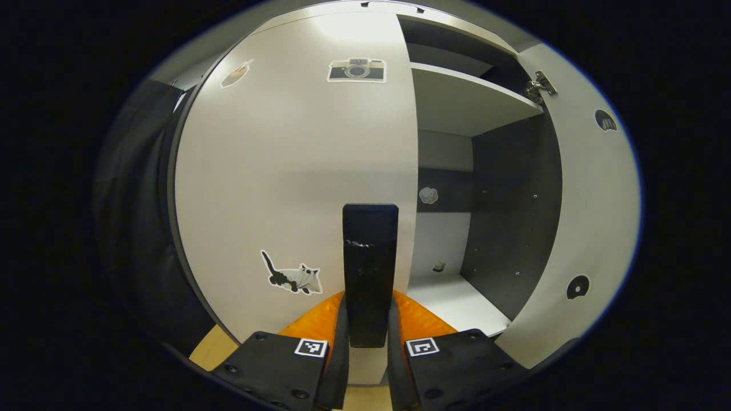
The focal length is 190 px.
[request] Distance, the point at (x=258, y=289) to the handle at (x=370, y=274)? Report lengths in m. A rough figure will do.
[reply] 0.12
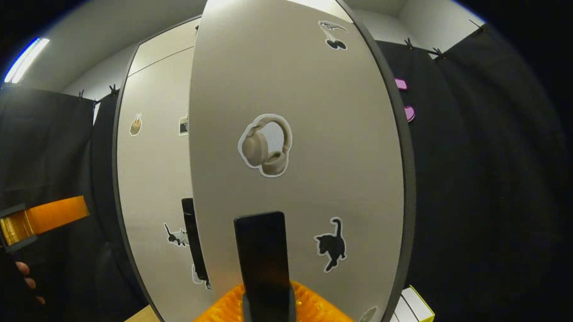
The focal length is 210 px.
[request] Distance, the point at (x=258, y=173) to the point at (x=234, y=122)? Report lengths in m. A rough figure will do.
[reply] 0.04
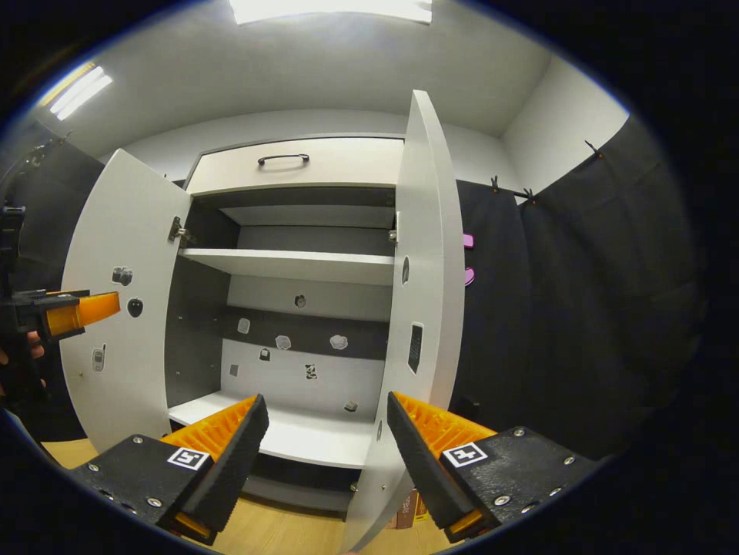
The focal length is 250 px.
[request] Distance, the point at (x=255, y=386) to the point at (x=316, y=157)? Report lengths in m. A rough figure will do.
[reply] 0.68
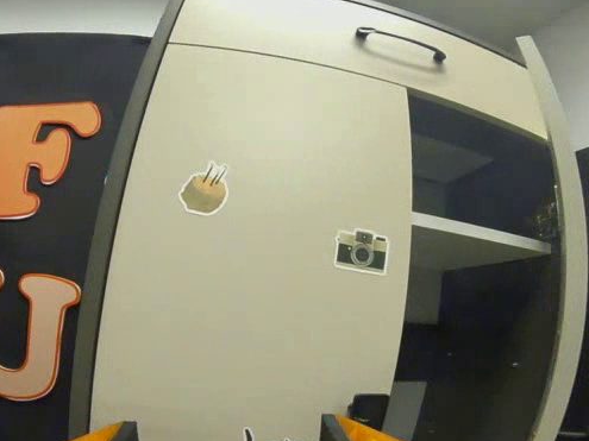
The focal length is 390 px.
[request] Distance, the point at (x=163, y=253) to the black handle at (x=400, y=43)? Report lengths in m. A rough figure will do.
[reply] 0.39
